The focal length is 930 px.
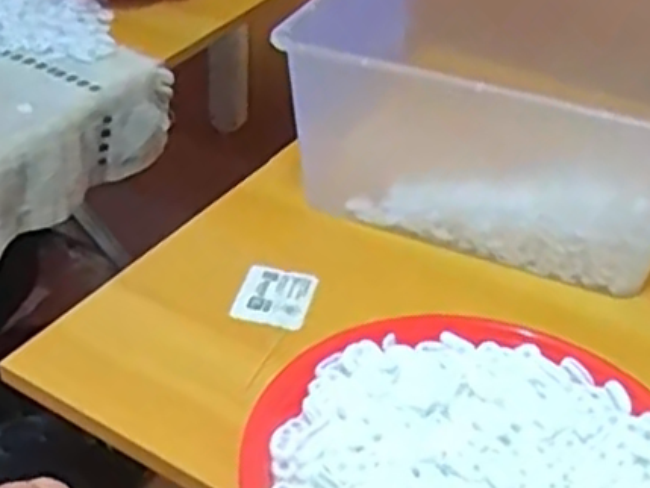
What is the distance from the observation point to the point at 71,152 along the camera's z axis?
80.0 cm

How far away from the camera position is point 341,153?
2.194 ft

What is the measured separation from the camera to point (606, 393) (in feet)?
1.73

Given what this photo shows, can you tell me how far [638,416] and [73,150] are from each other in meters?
0.51

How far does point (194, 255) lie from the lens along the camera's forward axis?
26.50 inches

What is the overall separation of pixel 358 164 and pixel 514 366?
8.26 inches

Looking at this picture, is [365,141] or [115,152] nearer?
[365,141]

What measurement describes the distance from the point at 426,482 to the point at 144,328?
214 millimetres

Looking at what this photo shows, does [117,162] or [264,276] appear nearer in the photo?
[264,276]

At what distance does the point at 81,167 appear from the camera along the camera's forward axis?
2.674 feet

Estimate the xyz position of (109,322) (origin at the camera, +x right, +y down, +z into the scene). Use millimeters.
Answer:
(-137, 50, 587)

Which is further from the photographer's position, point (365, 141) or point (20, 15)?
point (20, 15)

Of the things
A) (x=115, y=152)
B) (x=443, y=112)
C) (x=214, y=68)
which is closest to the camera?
(x=443, y=112)

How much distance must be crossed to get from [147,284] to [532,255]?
0.26 m

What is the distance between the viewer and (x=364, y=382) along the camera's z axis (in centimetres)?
50.9

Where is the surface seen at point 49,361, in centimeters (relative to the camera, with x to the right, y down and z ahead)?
(-17.0, 7.2, 56.6)

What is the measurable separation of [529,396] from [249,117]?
2.764 ft

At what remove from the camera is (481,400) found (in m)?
0.50

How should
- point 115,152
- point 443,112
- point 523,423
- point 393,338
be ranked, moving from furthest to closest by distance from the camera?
point 115,152 → point 443,112 → point 393,338 → point 523,423

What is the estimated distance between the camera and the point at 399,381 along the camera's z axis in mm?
513

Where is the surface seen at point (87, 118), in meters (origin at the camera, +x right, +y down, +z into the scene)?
(-0.209, -0.110, 0.803)

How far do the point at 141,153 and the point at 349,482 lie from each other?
0.50 m

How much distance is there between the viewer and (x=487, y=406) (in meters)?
0.50
